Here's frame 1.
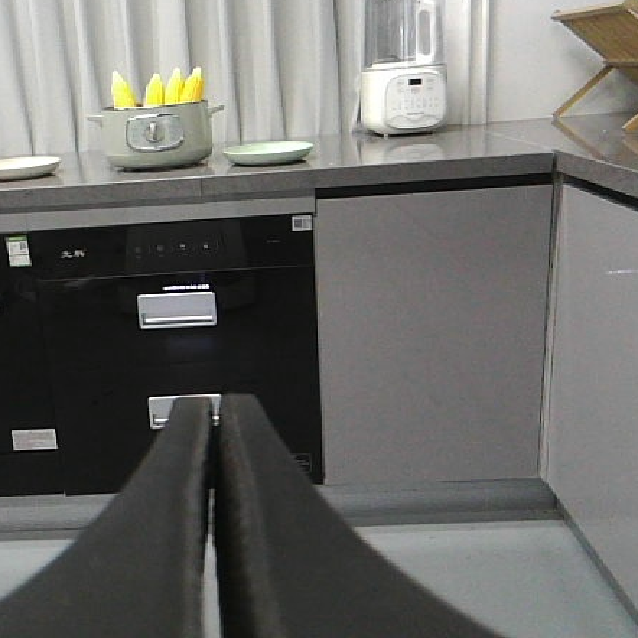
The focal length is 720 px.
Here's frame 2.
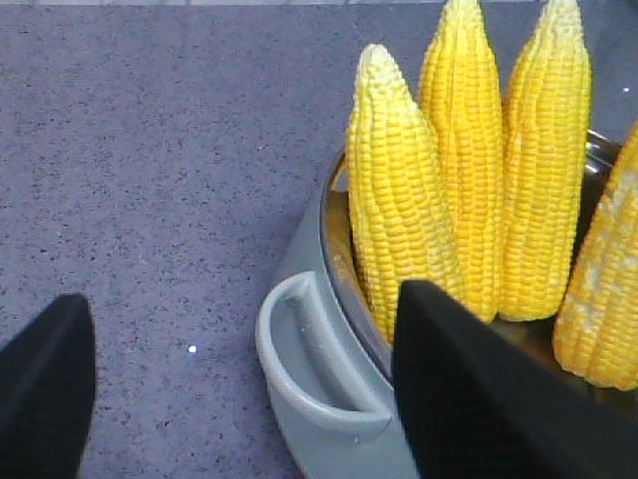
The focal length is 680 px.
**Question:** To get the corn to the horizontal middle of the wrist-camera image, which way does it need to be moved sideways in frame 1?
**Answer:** right

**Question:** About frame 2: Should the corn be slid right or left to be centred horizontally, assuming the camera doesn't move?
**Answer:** left

